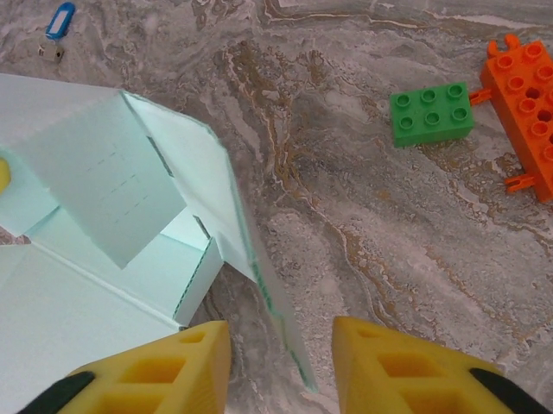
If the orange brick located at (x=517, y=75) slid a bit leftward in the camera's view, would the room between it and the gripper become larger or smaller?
Smaller
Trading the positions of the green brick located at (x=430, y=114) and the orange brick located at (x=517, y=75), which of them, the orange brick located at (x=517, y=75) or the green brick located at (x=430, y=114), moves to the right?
The green brick
